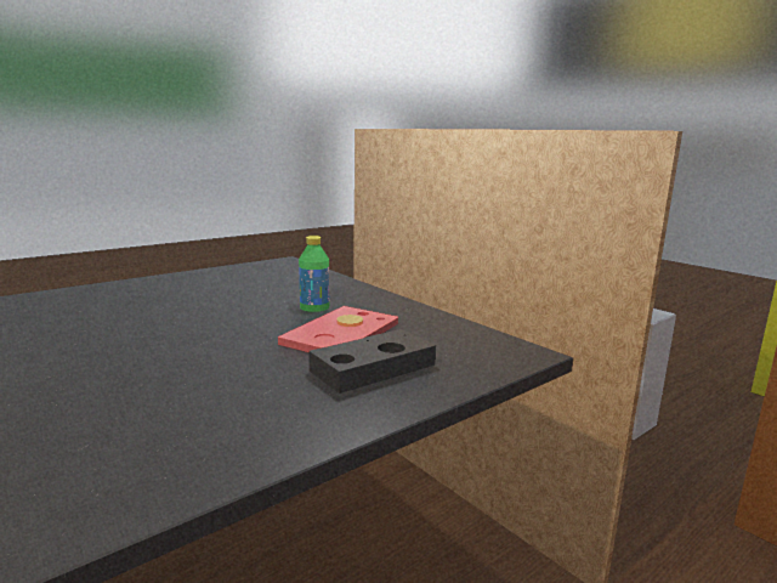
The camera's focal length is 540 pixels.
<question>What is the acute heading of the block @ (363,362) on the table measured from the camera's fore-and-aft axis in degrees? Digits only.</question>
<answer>54</answer>
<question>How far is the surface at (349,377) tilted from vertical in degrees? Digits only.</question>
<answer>0</answer>
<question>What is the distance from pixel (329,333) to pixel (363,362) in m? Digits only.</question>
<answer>0.19</answer>
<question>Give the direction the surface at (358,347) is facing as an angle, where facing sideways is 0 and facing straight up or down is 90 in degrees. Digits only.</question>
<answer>90</answer>
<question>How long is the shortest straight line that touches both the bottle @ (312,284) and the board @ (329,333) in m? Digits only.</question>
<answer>0.04</answer>
